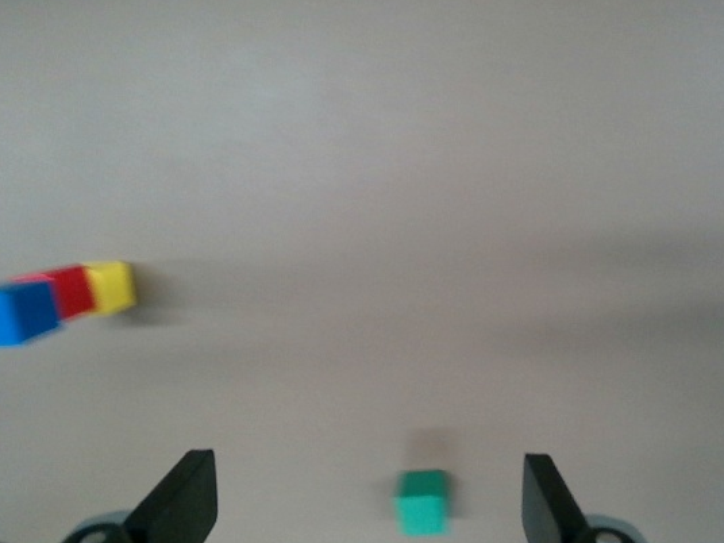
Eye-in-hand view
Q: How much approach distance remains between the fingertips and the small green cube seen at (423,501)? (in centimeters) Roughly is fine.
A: 36
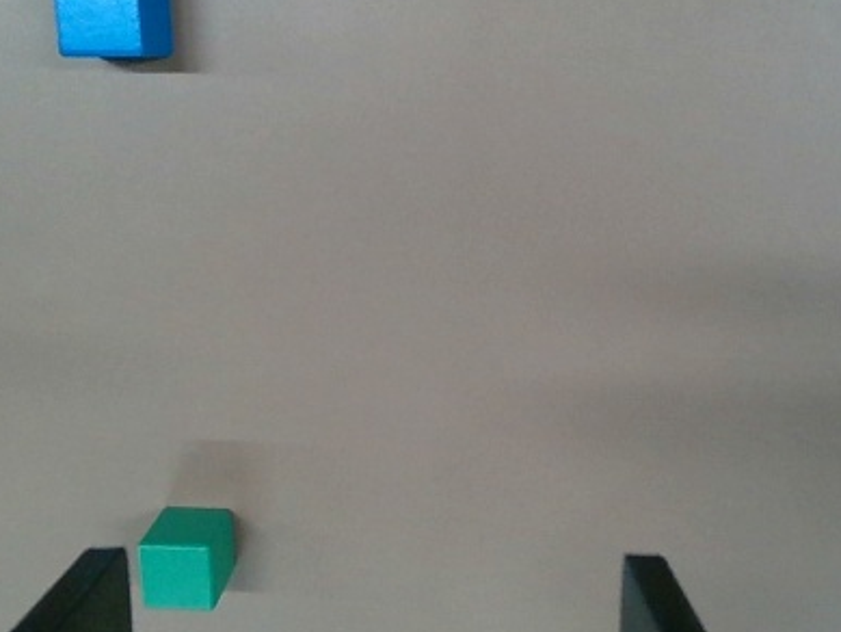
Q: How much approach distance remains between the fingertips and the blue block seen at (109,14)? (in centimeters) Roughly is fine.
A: 33
